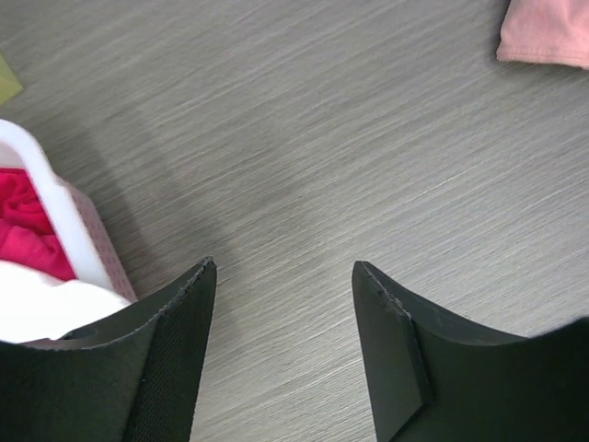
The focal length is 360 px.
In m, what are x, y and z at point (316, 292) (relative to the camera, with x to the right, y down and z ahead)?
(0.018, 0.060, 0.314)

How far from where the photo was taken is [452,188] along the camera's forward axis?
31.0 centimetres

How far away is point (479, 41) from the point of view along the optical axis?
30.9cm

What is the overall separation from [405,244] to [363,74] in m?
0.152

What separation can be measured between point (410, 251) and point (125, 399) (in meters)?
0.277

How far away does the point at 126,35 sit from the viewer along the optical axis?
322mm

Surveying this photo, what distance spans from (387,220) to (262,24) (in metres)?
0.205

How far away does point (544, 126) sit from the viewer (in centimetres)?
30.7

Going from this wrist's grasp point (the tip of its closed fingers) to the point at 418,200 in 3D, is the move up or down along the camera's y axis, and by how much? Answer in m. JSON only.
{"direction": "up", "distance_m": 0.038}

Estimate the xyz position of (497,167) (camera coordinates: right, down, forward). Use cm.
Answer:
(17.4, -4.8, 30.8)

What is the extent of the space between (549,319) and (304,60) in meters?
0.308

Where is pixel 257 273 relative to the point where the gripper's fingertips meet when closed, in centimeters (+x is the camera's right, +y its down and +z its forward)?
(-3.0, 2.6, 16.7)

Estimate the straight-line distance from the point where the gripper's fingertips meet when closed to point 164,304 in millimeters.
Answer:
62

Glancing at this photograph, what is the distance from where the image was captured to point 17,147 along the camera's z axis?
0.714 feet

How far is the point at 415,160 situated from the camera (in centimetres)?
31.1

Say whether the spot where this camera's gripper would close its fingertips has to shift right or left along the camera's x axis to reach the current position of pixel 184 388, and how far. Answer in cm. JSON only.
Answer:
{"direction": "left", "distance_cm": 2.9}

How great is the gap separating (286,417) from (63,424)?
0.975 feet

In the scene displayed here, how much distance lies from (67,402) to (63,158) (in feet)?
1.089

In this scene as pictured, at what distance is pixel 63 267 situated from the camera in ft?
0.742

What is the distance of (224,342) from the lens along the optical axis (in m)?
0.318

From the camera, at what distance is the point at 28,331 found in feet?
0.644

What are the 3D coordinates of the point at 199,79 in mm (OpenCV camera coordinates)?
(-85, -127, 319)
